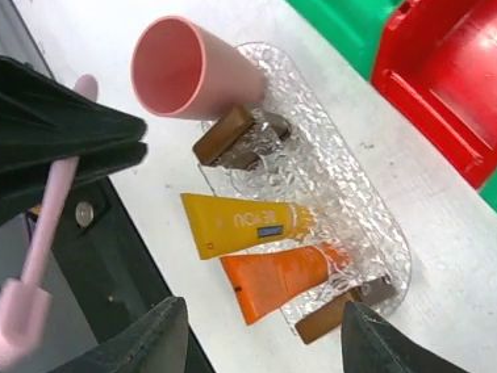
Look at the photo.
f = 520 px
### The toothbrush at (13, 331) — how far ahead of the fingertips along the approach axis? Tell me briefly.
Something like 0.6 inches.

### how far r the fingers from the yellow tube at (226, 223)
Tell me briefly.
Estimated at 8.4 inches.

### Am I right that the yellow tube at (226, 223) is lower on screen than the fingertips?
No.

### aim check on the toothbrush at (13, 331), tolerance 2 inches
No.

